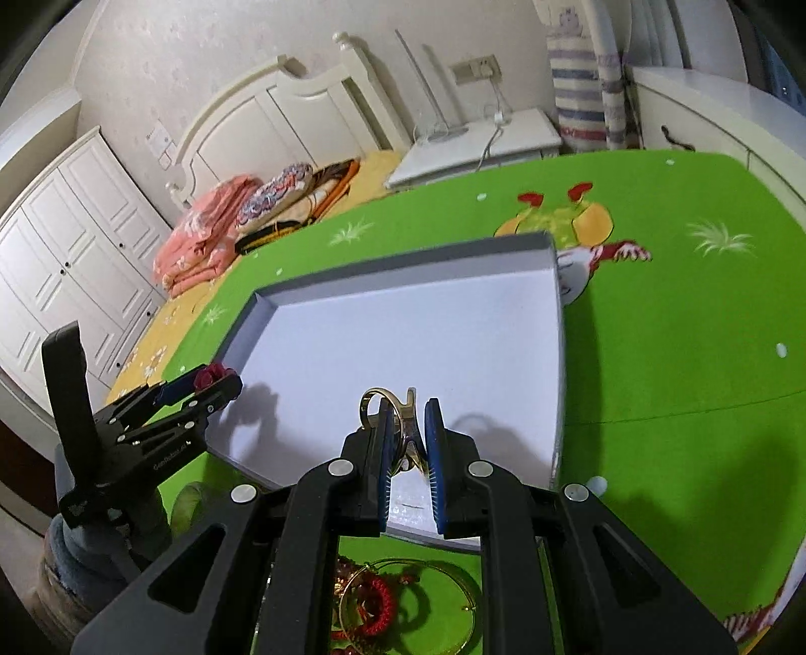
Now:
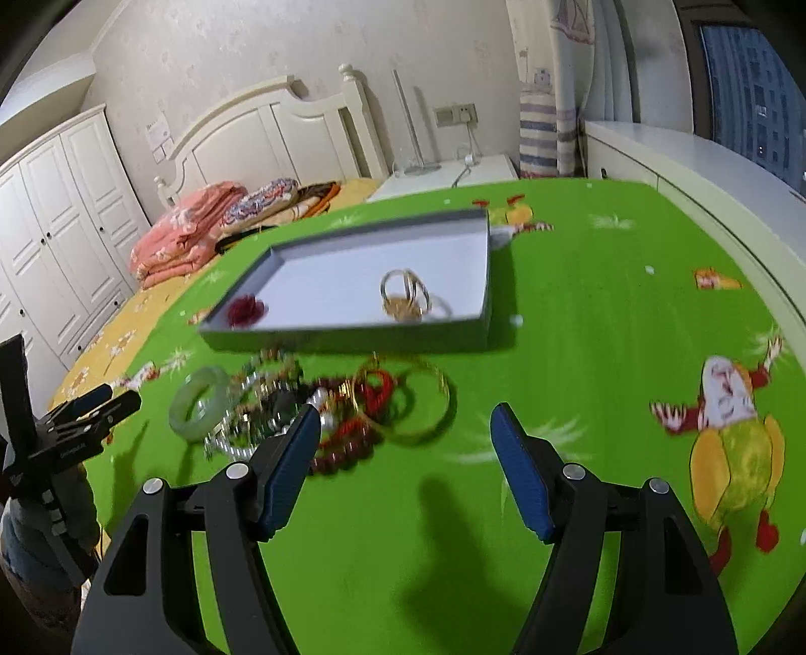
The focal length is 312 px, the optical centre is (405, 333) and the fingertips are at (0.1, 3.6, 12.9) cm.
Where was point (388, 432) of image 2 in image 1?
[391, 647]
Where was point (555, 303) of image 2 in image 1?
[660, 440]
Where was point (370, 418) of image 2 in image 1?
[363, 640]
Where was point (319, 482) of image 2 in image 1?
out of view
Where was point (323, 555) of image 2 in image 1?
out of view
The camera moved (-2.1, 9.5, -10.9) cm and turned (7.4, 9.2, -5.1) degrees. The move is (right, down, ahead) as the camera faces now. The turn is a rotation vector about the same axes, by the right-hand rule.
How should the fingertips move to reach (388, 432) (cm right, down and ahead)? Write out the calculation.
In image 1: (391, 647)
Lens distortion: too large to triangulate
Depth ≈ 17.1 cm
Right of the camera ≈ -1.0 cm
Down from the camera ≈ 5.7 cm
Offset = (right, down, depth) - fingertips = (-1.0, 5.7, 17.1) - (0.1, 3.6, 12.9) = (-1.1, 2.1, 4.2) cm
Between the fingers? no
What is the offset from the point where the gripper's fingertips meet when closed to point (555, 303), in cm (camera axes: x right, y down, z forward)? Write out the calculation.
In image 1: (660, 440)
Lens distortion: too large to triangulate
Depth ≈ 21.6 cm
Right of the camera ≈ 11.4 cm
Down from the camera ≈ -2.3 cm
Offset = (right, down, depth) - fingertips = (11.4, -2.3, 21.6) - (0.1, 3.6, 12.9) = (11.3, -5.9, 8.7) cm
Between the fingers? no
